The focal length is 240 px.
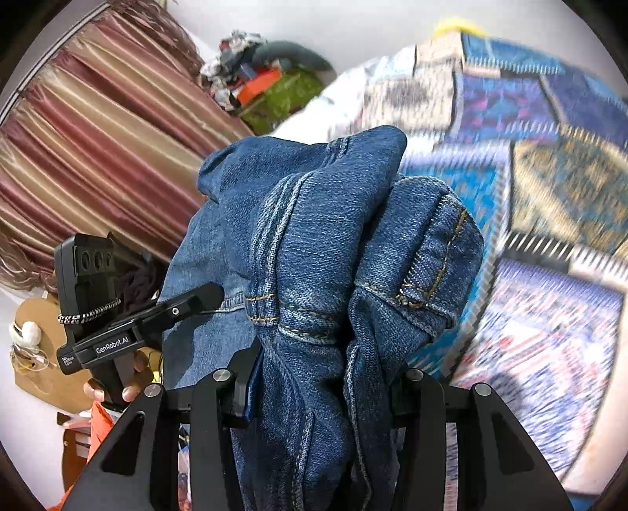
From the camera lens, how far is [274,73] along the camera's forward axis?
1.111 metres

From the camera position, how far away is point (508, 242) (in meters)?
0.195

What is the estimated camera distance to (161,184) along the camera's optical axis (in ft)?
4.272

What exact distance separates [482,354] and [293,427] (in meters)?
0.202

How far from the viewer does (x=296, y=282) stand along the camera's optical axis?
6.8 centimetres

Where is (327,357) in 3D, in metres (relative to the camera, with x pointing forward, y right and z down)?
(0.067, 0.003, 0.027)

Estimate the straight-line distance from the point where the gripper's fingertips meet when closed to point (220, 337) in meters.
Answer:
0.063

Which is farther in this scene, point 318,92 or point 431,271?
point 318,92

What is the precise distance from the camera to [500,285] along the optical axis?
0.632 ft

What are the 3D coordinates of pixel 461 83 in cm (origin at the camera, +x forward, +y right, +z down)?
(31.3, 29.1, -36.4)

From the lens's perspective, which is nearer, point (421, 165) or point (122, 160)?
point (421, 165)

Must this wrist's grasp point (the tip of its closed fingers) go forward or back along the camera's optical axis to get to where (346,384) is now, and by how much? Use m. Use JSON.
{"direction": "back", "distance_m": 0.065}

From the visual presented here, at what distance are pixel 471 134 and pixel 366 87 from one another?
0.327 m

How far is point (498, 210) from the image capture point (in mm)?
208

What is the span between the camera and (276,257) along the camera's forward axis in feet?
0.233

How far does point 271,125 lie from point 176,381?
162.1cm

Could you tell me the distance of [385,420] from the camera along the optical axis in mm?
64

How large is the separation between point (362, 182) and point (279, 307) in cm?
4.7

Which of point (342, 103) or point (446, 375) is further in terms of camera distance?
point (342, 103)

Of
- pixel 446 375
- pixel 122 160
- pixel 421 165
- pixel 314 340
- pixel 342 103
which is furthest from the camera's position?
pixel 122 160

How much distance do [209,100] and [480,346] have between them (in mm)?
1935

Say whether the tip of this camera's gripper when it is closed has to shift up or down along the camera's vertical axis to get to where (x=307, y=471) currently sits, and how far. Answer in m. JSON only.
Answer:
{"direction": "down", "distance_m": 0.032}

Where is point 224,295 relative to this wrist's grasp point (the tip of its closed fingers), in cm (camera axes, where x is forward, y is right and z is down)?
(2.1, -6.2, -1.7)

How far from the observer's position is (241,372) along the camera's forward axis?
75 mm

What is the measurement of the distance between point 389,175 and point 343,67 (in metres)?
1.652

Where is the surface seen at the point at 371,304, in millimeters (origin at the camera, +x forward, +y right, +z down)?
(68, 16, 11)

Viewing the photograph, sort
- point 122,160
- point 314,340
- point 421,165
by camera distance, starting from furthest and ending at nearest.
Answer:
point 122,160, point 421,165, point 314,340
